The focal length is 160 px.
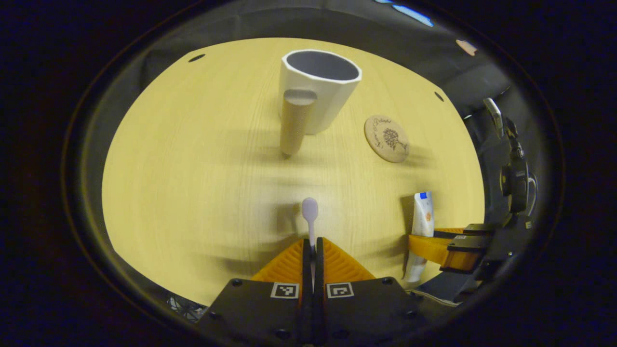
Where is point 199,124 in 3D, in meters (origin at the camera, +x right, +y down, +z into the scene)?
(-0.174, -0.092, 0.186)

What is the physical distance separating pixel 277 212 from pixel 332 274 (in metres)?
0.116

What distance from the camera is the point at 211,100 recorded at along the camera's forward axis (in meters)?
0.200

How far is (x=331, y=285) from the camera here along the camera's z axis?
0.063m

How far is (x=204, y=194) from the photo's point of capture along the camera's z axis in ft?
0.543

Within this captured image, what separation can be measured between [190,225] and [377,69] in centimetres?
59.4

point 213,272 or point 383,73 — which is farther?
point 383,73

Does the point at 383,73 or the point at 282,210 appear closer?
the point at 282,210

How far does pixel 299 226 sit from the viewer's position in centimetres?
17.9

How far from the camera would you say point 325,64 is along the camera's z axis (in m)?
0.154

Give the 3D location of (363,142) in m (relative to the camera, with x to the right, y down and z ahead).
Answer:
(0.087, -0.059, 0.228)

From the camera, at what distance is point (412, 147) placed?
0.806 feet

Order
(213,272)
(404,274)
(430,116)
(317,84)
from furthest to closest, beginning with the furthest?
(430,116) → (404,274) → (213,272) → (317,84)

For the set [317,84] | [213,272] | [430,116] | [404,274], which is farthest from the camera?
[430,116]

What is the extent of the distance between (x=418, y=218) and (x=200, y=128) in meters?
0.366

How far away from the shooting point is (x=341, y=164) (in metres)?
0.211

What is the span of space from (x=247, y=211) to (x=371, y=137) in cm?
22.3

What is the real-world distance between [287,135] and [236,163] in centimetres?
9.2

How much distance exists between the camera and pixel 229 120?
19.7 cm

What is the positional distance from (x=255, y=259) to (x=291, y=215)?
82 millimetres

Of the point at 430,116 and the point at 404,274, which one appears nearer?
the point at 404,274

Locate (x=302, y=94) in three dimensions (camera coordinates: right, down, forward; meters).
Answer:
(-0.005, -0.066, 0.096)

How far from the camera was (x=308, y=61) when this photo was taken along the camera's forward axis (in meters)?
0.147
